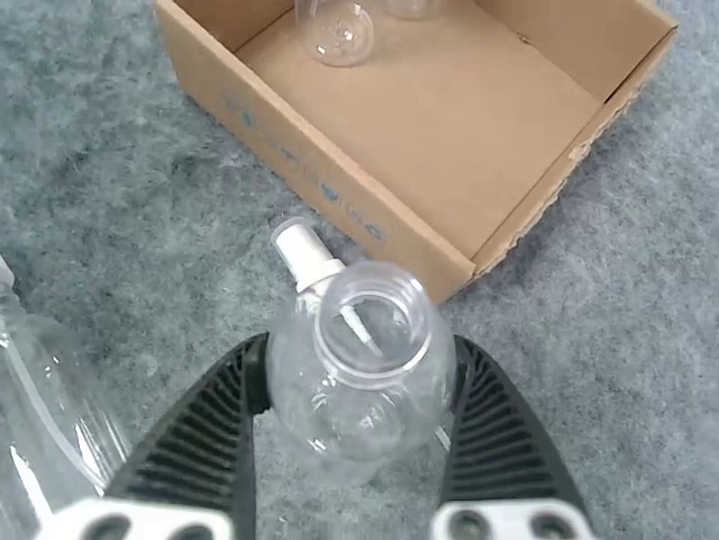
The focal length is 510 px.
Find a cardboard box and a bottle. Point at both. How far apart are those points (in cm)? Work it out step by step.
Cardboard box: at (435, 149), depth ≈ 24.2 cm
Bottle: at (361, 349), depth ≈ 11.5 cm
Offset across the image ≈ 8.3 cm
Depth offset = 24.2 − 11.5 = 12.7 cm
Total distance = √(offset across the image² + depth offset²) = √(8.3² + 12.7²) = 15.2 cm
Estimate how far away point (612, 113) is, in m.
0.204
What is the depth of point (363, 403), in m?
0.114
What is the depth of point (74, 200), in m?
0.215
